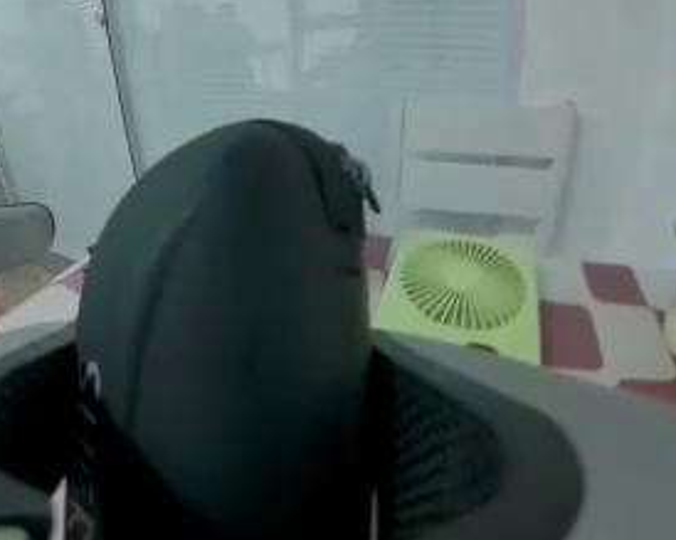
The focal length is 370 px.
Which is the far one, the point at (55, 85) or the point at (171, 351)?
point at (55, 85)

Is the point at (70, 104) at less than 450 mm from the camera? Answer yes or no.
No.

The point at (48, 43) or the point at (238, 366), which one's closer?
point at (238, 366)

